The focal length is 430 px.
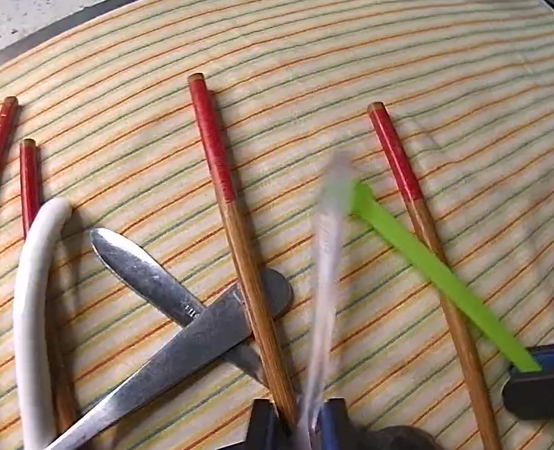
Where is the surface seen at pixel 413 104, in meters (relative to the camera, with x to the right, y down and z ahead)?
(0.061, -0.057, 0.184)

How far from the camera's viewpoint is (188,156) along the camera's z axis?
15.8 centimetres

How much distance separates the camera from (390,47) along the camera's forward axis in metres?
0.200

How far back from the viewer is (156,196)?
0.150m

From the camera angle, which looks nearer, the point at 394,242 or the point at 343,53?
the point at 394,242

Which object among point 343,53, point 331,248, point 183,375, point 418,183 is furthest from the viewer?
point 343,53

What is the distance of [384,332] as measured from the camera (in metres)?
0.137

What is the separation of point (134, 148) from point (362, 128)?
0.091m

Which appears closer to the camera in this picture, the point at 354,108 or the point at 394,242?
the point at 394,242

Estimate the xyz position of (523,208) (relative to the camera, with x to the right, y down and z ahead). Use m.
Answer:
(0.108, -0.011, 0.167)

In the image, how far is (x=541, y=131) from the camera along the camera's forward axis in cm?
19.3

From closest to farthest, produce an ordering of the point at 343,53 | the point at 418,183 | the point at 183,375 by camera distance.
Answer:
the point at 183,375, the point at 418,183, the point at 343,53

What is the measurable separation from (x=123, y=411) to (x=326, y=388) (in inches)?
2.52

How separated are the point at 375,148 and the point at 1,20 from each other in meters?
0.279

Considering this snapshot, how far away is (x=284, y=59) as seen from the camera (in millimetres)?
185

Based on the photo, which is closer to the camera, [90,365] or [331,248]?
[90,365]

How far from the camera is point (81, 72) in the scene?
17.2 cm

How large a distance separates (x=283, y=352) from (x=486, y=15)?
25.0cm

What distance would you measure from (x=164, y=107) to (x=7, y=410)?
0.418 feet

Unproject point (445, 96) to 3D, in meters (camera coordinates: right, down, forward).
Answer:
(0.080, -0.065, 0.191)

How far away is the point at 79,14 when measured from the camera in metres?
0.240

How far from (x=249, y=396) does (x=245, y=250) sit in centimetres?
4.7

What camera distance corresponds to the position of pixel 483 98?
19.5 cm
